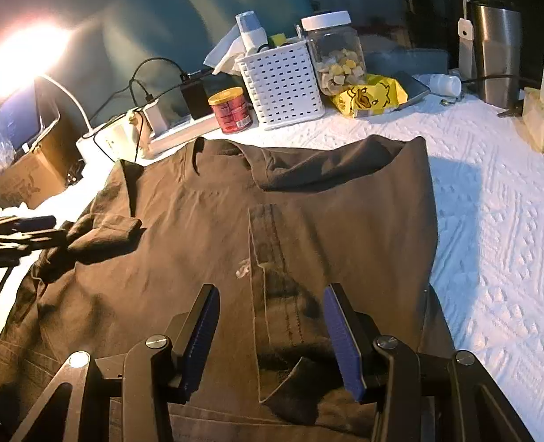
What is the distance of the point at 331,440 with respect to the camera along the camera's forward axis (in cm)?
9.8

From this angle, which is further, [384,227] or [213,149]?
[213,149]

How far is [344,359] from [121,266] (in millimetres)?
236

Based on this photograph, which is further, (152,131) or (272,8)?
(152,131)

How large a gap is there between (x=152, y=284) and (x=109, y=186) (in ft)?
0.677

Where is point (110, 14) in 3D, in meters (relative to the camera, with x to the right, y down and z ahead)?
(-0.272, -0.345, 0.298)

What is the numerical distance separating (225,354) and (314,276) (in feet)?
0.249

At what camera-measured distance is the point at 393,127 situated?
285 millimetres

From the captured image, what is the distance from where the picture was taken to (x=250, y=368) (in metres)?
0.142

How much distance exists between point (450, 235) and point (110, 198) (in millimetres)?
388

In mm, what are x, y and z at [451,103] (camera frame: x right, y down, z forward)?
(247, -161, 290)

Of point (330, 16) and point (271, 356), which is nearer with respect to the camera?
point (271, 356)

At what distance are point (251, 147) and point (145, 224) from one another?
0.475 ft

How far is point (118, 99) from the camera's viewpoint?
0.459 metres

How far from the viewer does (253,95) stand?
0.338 meters

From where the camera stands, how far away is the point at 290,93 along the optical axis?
0.332 metres

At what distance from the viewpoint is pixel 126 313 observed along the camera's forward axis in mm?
196

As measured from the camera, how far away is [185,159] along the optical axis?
0.359m

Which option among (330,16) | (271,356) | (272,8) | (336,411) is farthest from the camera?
(272,8)

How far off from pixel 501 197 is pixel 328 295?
0.184m

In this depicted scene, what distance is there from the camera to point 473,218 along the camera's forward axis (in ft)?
0.544

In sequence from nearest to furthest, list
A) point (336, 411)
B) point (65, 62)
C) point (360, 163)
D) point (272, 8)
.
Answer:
1. point (336, 411)
2. point (360, 163)
3. point (272, 8)
4. point (65, 62)

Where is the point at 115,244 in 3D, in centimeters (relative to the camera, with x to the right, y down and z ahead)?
(-17.2, 2.7, 26.3)
